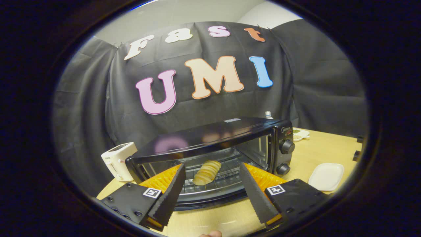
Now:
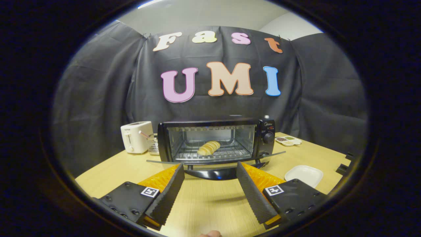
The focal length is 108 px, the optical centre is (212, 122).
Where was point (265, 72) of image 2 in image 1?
[252, 63]
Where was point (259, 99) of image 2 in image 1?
[251, 93]
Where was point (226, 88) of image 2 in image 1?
[212, 87]
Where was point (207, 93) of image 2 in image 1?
[191, 96]
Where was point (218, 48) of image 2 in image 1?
[196, 44]
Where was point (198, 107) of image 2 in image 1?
[184, 115]
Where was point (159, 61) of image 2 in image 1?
[131, 70]
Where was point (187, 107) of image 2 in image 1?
[172, 117]
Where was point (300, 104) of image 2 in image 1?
[294, 91]
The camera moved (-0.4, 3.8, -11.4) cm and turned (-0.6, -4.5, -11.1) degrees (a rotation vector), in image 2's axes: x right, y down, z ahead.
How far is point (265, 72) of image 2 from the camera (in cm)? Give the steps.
Match in image 1: (252, 63)
Lens distortion: too large to triangulate
Estimated depth ≈ 73.3 cm
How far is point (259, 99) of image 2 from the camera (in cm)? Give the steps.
Match in image 1: (251, 93)
Lens distortion: too large to triangulate
Estimated depth ≈ 77.3 cm
